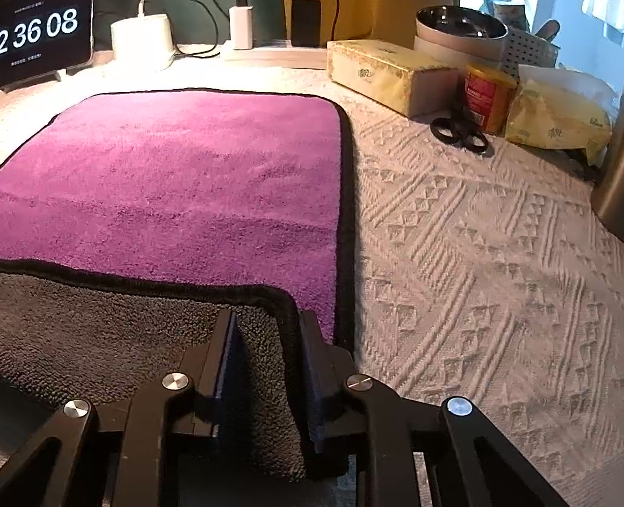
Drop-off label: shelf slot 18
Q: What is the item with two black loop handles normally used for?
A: Cutting things
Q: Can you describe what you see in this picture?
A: A black gripper is at the edge of a purple and grey cloth with black trim, lying on a textured pale tablecloth with a digital clock display, scissors, tissues and other items around it.
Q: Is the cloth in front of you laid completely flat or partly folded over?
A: Partly folded over
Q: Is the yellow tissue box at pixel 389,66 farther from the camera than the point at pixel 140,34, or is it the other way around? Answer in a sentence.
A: The point at pixel 140,34 is farther.
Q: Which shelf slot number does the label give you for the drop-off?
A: Slot 18
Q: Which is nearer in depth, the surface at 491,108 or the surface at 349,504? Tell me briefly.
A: Going with the surface at 349,504.
